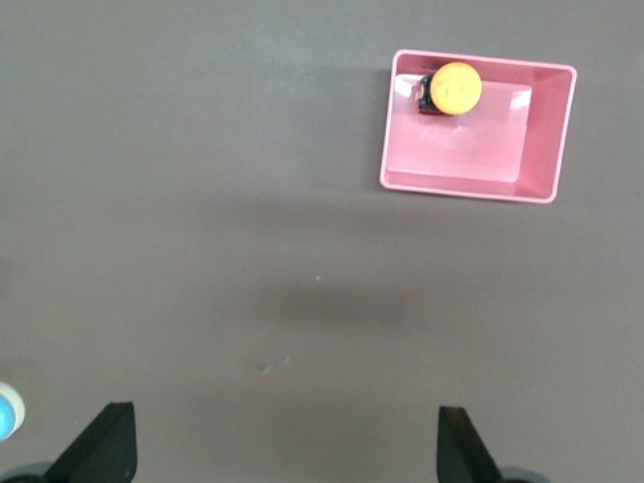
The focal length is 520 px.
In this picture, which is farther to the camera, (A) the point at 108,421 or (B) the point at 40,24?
(B) the point at 40,24

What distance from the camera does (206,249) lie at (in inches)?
19.86

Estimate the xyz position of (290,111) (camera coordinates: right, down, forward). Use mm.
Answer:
(-29, -121, 475)

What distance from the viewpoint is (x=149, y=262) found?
50.9cm

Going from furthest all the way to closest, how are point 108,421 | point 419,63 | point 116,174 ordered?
point 116,174, point 419,63, point 108,421

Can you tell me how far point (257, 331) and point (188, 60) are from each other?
10.57 inches

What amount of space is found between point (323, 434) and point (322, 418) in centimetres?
1.9

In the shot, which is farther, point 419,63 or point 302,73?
point 302,73

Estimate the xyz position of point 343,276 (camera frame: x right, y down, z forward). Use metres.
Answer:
(0.022, 0.034, 0.507)

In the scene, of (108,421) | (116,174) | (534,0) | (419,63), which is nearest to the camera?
(108,421)

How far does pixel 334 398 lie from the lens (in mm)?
534

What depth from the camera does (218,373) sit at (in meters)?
0.532

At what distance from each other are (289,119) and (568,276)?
1.017 feet

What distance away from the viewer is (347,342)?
0.521m

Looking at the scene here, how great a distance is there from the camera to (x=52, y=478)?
0.116 m

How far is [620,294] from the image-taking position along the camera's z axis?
0.503 m

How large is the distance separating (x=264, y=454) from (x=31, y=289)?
29.4cm

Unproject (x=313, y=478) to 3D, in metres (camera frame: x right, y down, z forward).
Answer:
(-0.009, 0.254, 0.554)

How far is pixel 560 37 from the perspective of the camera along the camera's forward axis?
45.5 cm

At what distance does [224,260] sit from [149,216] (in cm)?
8.3

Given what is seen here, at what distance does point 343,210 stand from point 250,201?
0.294 ft

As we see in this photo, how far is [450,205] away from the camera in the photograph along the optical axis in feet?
1.605

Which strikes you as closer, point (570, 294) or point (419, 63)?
point (419, 63)
